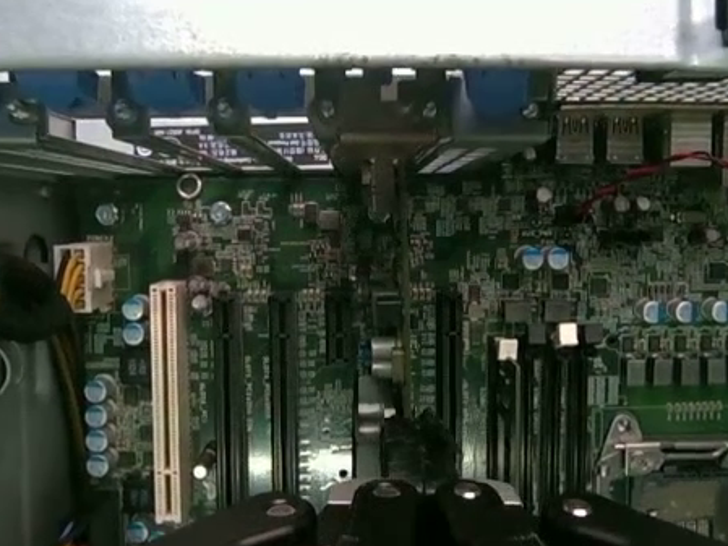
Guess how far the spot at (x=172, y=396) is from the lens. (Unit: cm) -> 23.1
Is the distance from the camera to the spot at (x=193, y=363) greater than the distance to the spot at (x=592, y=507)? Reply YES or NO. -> YES
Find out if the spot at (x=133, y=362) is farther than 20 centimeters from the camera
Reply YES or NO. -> YES
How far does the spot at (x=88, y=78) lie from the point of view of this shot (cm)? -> 11.9
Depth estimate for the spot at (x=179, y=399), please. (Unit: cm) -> 23.3
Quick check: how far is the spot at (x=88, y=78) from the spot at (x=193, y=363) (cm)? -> 14.0
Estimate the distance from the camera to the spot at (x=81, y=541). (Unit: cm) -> 22.2
